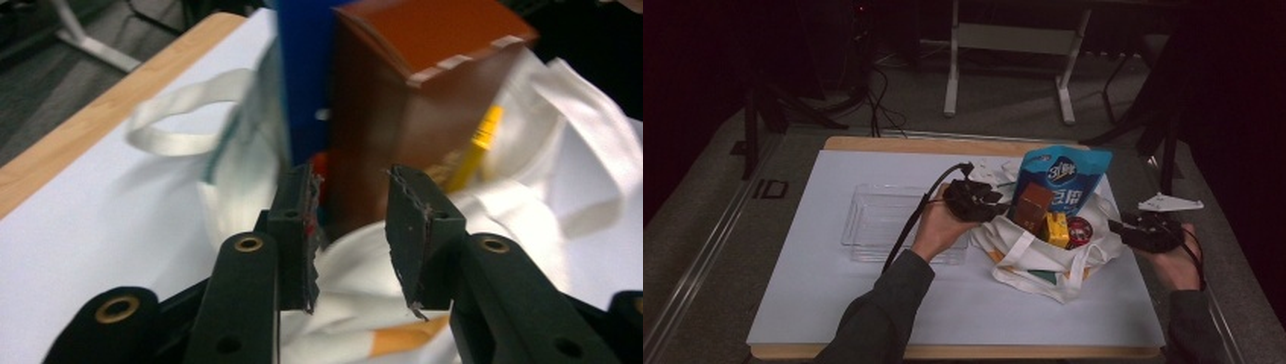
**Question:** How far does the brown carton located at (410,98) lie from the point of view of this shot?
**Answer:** 0.120 m.

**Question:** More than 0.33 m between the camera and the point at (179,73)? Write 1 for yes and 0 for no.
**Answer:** 1

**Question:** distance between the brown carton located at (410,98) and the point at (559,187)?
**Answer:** 0.267 m.

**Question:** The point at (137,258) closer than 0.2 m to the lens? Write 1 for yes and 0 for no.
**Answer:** 0

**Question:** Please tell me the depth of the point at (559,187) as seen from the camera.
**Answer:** 0.305 m.

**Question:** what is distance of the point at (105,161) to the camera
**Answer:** 0.313 m.

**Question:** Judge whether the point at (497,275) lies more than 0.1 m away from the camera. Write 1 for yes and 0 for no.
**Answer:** 0

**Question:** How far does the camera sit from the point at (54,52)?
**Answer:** 1.414 m.

